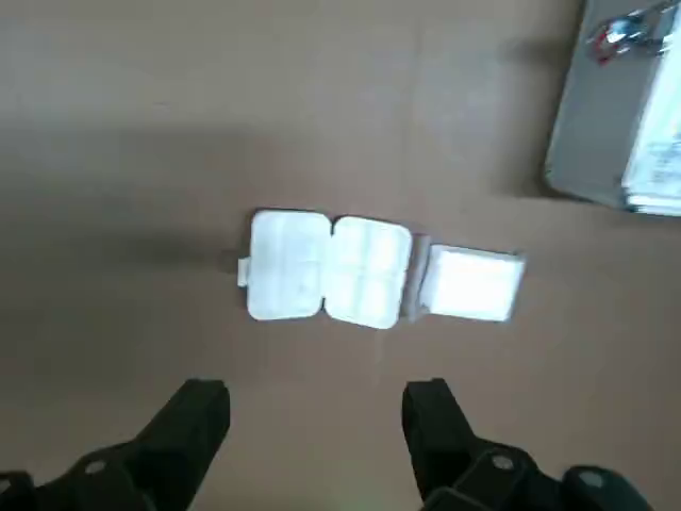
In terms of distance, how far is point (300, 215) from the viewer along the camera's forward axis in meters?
0.392

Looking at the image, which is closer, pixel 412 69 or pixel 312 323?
pixel 412 69

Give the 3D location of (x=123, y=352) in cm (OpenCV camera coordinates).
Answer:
(-23.7, 10.0, 44.0)

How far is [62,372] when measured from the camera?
441 millimetres

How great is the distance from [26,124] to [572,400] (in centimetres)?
66.1

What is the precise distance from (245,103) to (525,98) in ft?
0.865

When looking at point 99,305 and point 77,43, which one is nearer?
point 77,43

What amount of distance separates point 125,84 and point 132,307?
0.215m

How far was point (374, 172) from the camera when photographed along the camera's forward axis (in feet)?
1.318

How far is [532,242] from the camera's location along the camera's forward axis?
439mm

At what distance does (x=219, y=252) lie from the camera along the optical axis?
0.414 meters

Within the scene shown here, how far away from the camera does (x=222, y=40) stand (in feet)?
1.160

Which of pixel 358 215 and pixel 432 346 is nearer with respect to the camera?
pixel 358 215

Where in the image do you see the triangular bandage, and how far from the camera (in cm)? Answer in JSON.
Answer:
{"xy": [327, 269], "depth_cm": 41.4}

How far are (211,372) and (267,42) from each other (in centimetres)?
34.0

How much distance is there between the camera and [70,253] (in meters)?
0.402

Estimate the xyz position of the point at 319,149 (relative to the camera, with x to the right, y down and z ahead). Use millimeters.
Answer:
(-23, -105, 390)

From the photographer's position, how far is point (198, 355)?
44.9 centimetres
